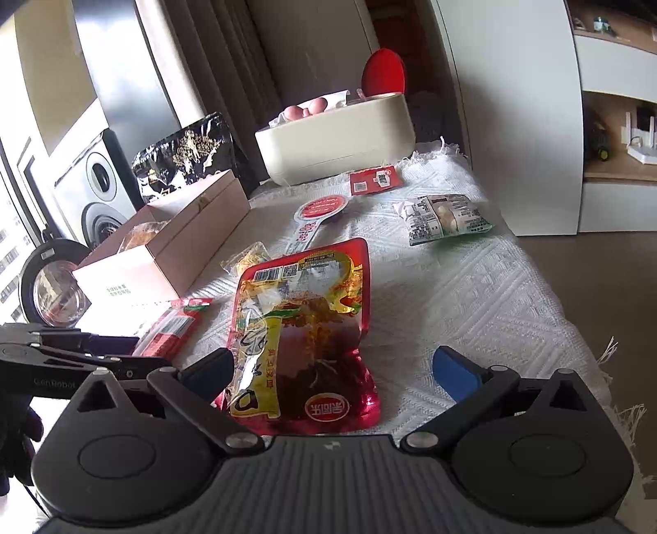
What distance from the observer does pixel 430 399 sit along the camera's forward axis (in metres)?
0.134

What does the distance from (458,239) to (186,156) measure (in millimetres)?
467

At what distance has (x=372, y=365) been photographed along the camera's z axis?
162 mm

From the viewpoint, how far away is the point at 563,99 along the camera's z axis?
63.1 centimetres

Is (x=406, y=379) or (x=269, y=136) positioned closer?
(x=406, y=379)

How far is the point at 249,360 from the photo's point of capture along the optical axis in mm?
167

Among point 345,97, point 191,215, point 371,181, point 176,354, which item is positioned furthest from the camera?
point 345,97

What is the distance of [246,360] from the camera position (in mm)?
167

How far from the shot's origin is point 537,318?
5.79 inches

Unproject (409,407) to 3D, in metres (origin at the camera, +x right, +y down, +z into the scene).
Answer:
(0.037, 0.062, 0.134)

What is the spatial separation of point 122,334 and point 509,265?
365 mm

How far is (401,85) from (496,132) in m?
0.453

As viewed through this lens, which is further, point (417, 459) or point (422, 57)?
point (422, 57)

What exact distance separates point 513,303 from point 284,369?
13.8 centimetres

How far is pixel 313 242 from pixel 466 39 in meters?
0.871

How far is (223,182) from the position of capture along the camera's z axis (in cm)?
37.7

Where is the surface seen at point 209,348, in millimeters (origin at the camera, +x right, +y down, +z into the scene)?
(-92, 53, 212)

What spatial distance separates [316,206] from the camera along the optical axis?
0.327 metres

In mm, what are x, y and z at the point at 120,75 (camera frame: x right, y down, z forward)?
(-558, -533, 526)

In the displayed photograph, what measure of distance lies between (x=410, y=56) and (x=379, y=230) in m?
1.052

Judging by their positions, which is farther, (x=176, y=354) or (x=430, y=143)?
(x=430, y=143)

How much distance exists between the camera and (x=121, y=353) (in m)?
0.213

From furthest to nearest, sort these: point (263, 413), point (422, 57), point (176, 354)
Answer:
point (422, 57), point (176, 354), point (263, 413)
